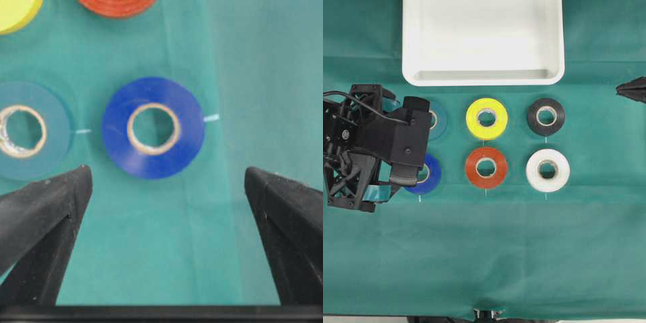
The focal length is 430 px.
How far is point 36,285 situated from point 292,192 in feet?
0.243

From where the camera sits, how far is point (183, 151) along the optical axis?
0.318 metres

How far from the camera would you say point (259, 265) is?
360mm

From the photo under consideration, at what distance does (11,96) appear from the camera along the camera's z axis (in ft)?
1.007

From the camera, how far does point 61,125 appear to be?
312 millimetres

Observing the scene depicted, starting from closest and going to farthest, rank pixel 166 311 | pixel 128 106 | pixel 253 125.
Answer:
pixel 166 311
pixel 128 106
pixel 253 125

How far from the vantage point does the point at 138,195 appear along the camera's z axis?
343mm

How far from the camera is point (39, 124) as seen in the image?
0.328m

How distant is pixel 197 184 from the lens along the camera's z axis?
0.344 m

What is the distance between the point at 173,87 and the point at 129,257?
0.143 metres

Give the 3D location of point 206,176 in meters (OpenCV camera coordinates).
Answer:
(0.036, 0.012, 0.343)

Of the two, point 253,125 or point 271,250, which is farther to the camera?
point 253,125

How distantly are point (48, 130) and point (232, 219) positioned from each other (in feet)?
0.532

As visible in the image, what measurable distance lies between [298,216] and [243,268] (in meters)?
0.271

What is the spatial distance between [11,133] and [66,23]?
9.3 centimetres

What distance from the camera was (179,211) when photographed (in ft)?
1.139

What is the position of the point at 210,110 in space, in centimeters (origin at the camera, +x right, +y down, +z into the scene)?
(3.9, -4.0, 33.5)

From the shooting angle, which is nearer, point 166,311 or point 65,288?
point 166,311

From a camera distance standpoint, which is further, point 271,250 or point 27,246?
point 271,250

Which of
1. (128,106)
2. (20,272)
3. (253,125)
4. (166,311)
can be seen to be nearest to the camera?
(166,311)

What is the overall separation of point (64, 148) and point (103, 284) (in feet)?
0.395

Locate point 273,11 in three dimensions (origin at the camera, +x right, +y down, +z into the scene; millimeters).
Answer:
(87, -117, 330)

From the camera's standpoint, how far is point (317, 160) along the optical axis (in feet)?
1.153
